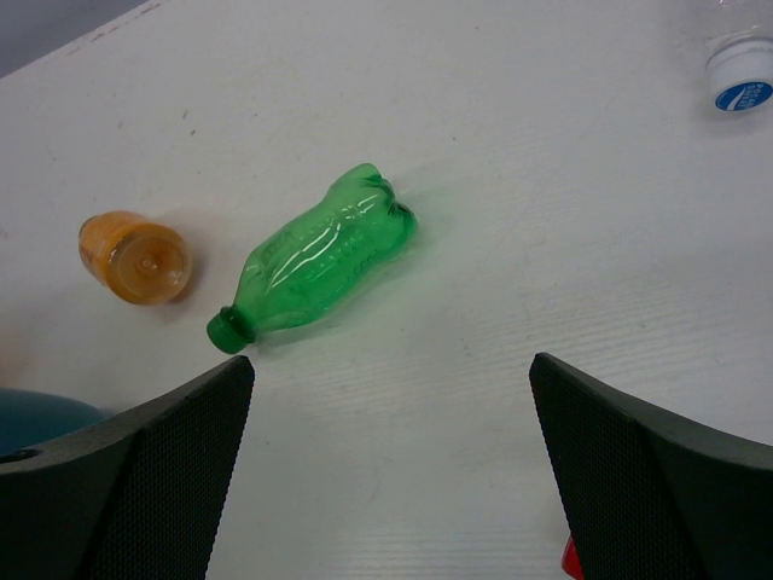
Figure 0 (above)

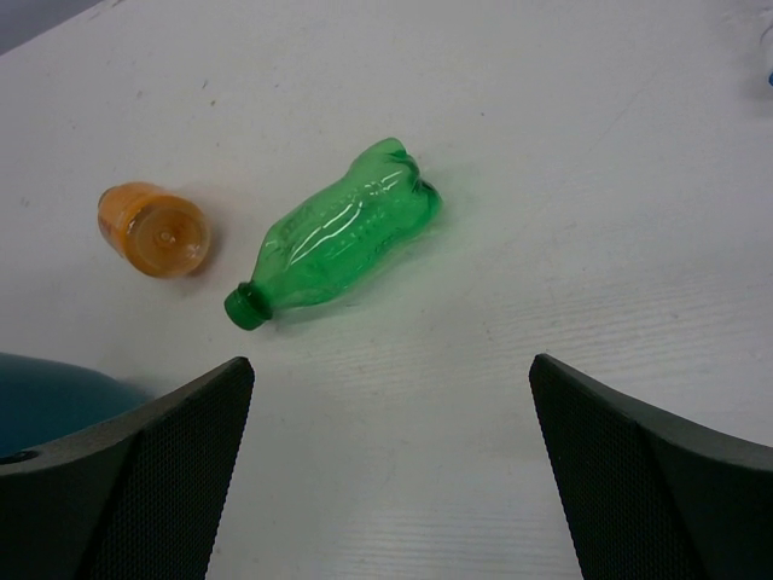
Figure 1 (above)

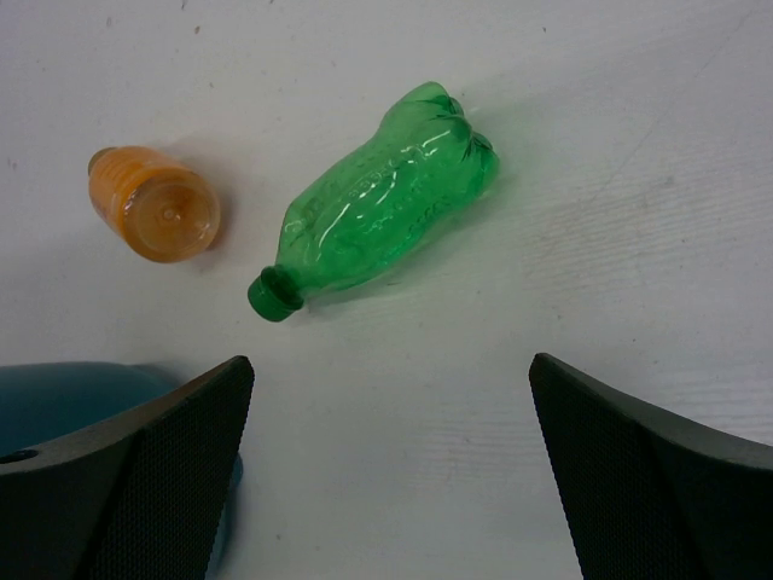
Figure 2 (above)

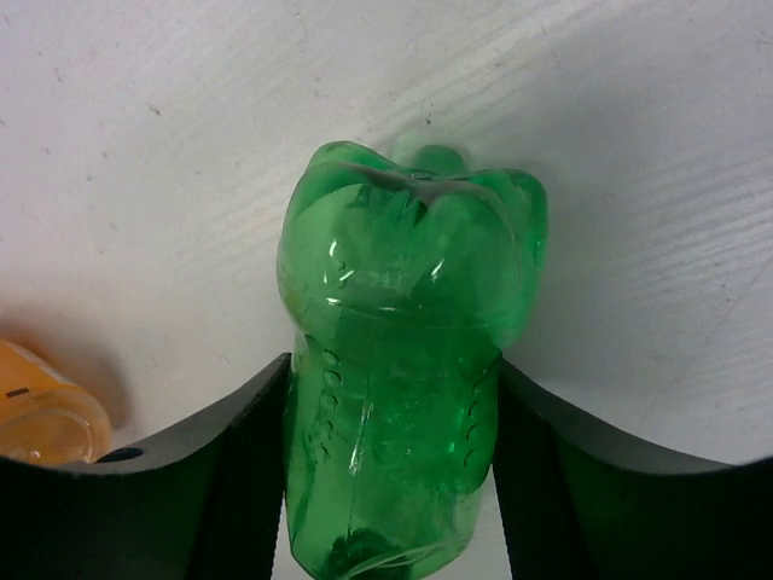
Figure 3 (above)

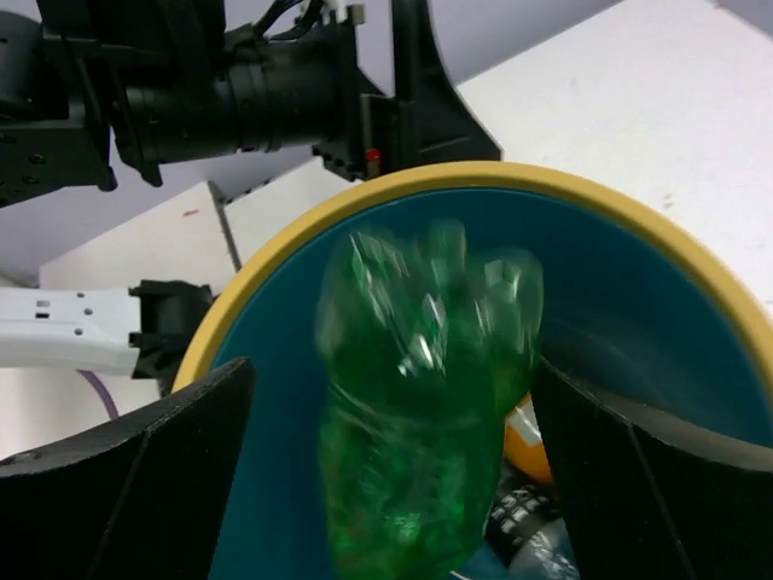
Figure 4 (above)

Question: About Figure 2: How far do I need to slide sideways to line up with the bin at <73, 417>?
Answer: Left: 18.3 centimetres

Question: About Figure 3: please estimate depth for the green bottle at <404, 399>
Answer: Approx. 10.2 centimetres

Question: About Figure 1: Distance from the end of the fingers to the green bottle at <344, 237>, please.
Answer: Approx. 15.8 centimetres

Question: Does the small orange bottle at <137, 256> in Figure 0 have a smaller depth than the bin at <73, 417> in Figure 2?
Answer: No

